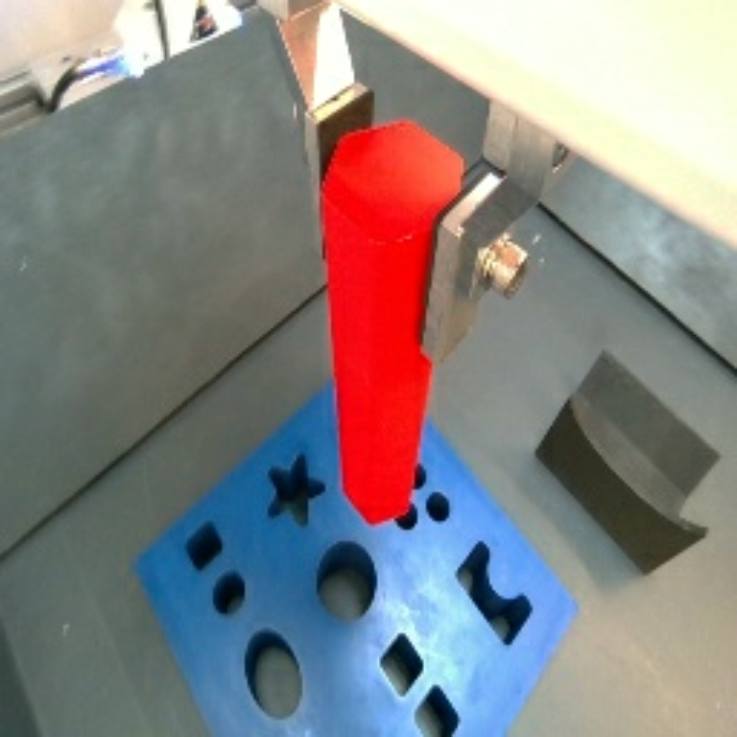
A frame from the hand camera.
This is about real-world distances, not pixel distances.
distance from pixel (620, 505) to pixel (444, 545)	0.16 m
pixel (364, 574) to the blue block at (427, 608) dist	0.06 m
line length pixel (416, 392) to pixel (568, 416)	0.26 m
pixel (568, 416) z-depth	0.38 m
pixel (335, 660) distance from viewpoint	0.30 m
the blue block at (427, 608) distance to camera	0.32 m
